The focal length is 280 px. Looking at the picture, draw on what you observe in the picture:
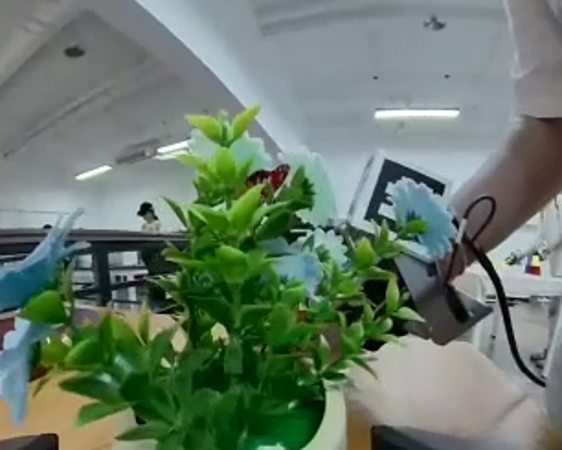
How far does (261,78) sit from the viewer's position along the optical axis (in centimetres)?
296.2

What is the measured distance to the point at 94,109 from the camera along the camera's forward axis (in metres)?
3.65

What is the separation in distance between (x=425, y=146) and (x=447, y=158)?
42.7 centimetres

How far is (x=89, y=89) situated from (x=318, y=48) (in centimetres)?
301.1

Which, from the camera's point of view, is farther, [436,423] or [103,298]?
[103,298]

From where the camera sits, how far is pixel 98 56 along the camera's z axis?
8.999 ft

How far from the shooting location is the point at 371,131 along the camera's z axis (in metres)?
5.04

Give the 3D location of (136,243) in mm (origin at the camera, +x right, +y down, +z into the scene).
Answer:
(-622, 59, 1109)

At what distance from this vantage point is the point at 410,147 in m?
4.90

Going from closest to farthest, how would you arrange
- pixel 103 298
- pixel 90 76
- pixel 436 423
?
pixel 436 423
pixel 103 298
pixel 90 76

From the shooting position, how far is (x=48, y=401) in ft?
0.53

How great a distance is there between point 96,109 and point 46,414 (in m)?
4.79

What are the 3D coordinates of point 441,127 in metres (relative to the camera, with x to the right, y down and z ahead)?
(2.772, -1.761, 4.740)

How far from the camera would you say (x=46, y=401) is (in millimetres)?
159

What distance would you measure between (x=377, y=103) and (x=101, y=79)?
13.344 ft

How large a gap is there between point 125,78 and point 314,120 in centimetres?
312.0

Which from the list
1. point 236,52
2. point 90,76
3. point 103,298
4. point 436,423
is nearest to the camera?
point 436,423

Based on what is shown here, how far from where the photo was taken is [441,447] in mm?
64

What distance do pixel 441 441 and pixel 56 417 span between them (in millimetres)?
261

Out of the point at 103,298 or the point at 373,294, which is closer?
the point at 373,294

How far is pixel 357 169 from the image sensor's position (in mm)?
5099

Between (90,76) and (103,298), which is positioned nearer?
(103,298)

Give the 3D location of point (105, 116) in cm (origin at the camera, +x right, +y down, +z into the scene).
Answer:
(-265.3, -187.3, 390.9)
